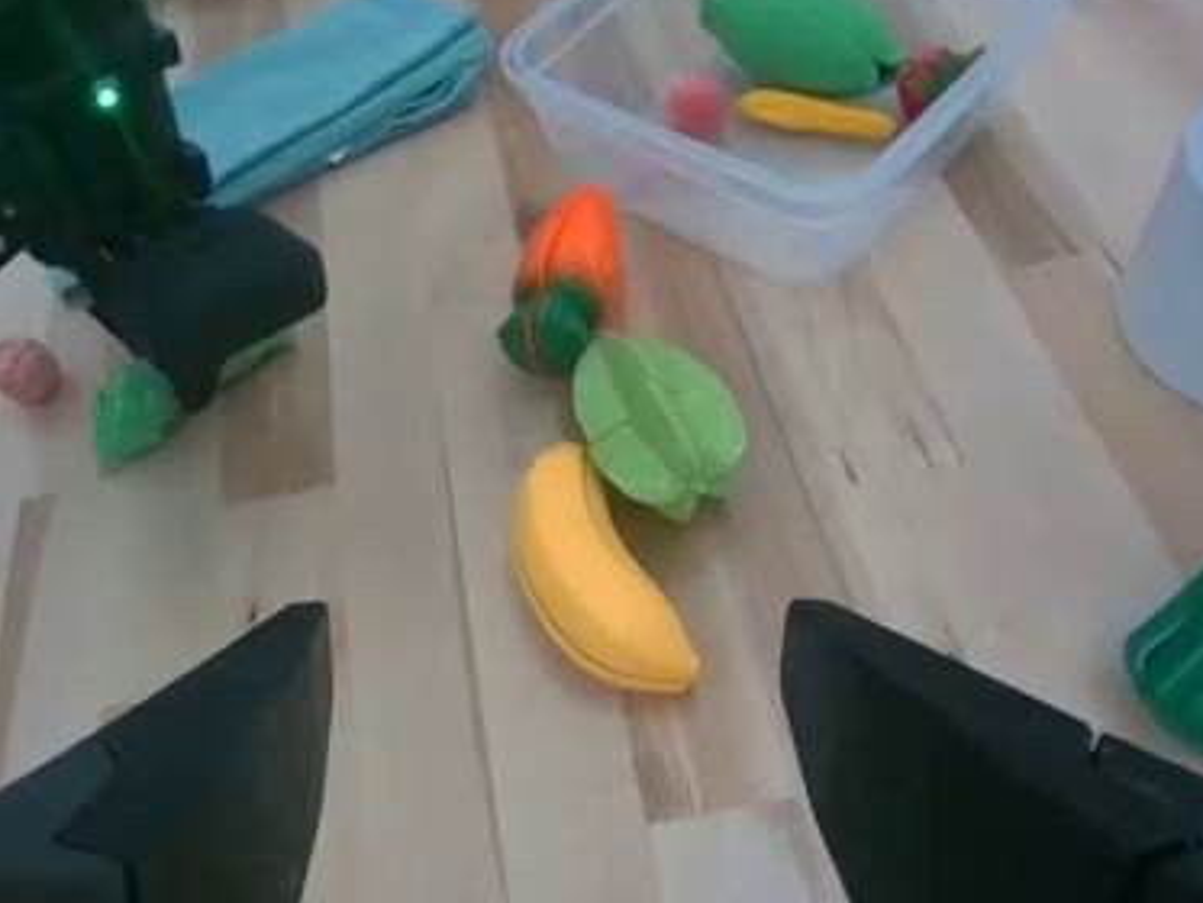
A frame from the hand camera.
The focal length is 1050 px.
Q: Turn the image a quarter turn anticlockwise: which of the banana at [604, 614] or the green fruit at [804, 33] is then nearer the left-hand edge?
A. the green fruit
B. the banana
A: A. the green fruit
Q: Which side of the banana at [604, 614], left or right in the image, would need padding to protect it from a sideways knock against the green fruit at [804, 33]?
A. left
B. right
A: B. right
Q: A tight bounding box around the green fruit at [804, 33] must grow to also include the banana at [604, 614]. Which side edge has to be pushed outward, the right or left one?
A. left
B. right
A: A. left
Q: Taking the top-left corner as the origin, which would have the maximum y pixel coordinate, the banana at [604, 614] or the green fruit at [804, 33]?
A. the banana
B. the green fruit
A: A. the banana
